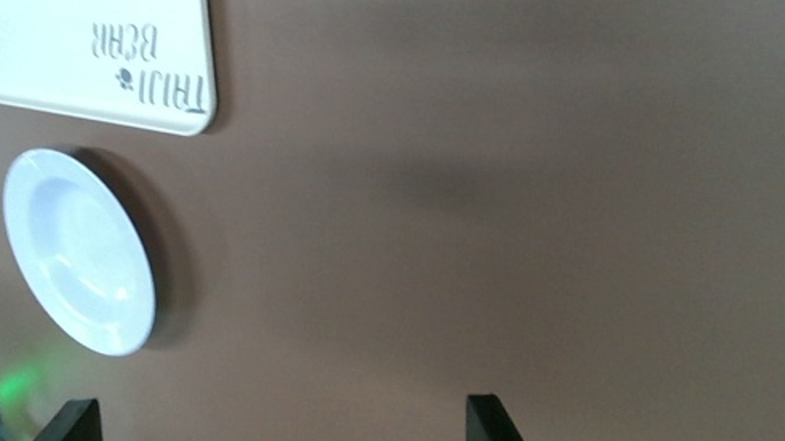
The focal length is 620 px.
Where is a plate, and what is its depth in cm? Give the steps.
Location: (79, 253)
Edge pixels: (28, 151), (129, 352)
Size in the image = sqrt((129 - 28)**2 + (352 - 151)**2) = 225 px
Physical size ~ 21.8 cm
Distance from the camera = focal length * physical size / size in the image = 620 * 21.8 / 225 = 60.1 cm
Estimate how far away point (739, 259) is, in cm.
31.9
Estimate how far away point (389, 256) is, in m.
0.442
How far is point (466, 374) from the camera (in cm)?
43.8
